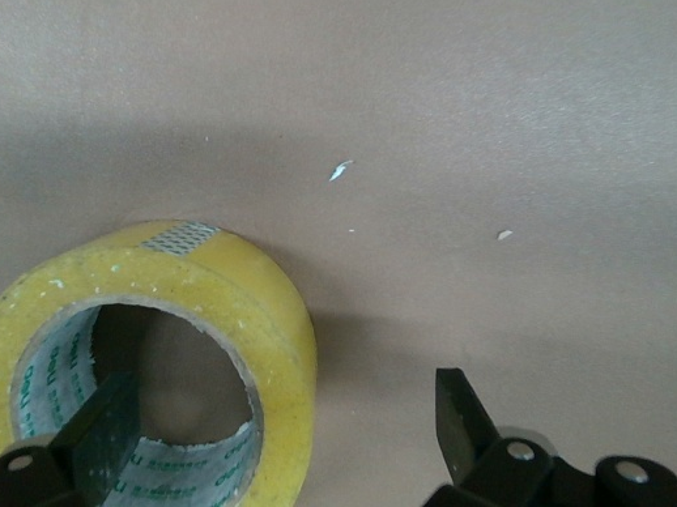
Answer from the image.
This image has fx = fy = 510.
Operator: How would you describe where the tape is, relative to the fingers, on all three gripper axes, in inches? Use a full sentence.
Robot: For the tool tip to get to the tape, move it 3.1 in to the left, 0.3 in up and 0.4 in back.
